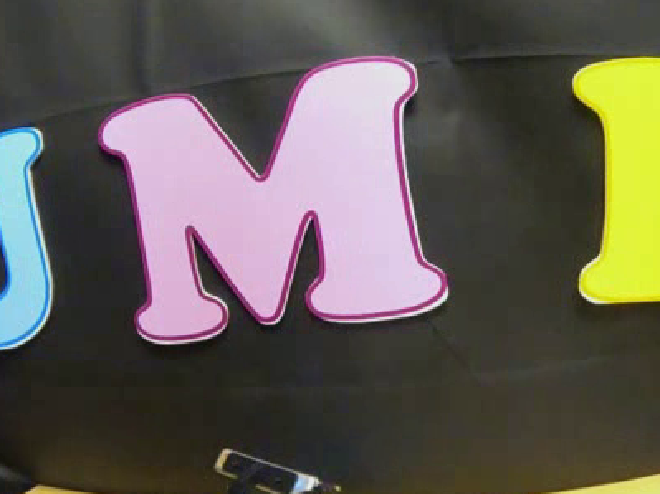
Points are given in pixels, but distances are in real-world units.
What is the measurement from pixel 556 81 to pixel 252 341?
45.9cm

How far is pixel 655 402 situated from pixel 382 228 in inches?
16.19

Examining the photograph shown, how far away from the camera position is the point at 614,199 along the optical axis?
49.5 centimetres

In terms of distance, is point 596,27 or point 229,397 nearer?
point 596,27

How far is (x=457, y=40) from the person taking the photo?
50.4 centimetres

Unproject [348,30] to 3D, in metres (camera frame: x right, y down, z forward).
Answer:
(0.015, -0.261, 0.519)

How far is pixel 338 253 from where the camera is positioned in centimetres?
54.6

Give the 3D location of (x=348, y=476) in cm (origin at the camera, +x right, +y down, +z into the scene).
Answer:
(1.8, 32.8, 60.9)

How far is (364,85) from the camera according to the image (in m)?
0.521

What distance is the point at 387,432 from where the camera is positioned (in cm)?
58.4

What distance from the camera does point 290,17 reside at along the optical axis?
525 millimetres

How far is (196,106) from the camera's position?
544 mm

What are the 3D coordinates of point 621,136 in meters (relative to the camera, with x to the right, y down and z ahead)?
(0.300, -0.137, 0.483)

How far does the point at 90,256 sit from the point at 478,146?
461 mm

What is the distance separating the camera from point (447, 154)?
0.522 m

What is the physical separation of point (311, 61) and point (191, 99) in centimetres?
13.7

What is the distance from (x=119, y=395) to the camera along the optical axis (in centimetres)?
62.3

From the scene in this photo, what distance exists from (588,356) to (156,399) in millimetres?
523

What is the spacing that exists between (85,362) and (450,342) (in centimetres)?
45.7
